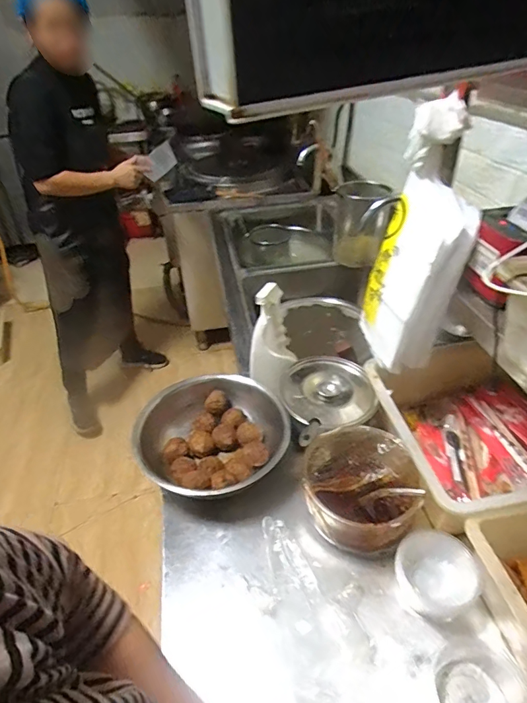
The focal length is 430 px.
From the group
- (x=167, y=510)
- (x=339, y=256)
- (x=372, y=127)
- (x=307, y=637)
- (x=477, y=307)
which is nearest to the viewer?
(x=307, y=637)

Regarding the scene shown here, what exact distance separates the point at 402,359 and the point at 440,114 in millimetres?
360

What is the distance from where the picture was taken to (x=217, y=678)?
1.747 feet

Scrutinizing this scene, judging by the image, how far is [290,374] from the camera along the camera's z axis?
0.816 m

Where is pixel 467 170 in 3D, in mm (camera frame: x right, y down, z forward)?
(478, -424, 1006)

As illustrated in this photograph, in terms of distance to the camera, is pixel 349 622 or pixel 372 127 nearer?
pixel 349 622

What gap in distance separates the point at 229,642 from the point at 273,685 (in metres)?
0.073

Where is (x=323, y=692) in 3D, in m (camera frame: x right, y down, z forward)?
(0.071, 0.405, 0.512)

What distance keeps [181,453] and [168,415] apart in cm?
11.0

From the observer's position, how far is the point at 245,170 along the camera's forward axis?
7.075 feet

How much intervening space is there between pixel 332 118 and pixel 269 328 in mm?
1293

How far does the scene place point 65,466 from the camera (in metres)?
1.730

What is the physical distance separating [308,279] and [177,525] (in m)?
0.963

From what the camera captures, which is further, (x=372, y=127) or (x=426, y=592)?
(x=372, y=127)

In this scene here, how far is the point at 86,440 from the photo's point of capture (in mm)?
1828

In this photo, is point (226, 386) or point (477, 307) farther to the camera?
point (226, 386)

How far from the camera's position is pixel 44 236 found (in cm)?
153.7

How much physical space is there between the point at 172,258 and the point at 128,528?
5.262 ft

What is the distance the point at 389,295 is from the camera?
70.9 cm

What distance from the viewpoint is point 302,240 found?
1714 millimetres

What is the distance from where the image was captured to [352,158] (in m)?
1.837

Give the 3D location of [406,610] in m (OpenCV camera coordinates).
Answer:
(0.194, 0.352, 0.585)

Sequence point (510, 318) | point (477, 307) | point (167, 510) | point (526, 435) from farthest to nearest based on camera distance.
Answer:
point (526, 435)
point (167, 510)
point (477, 307)
point (510, 318)
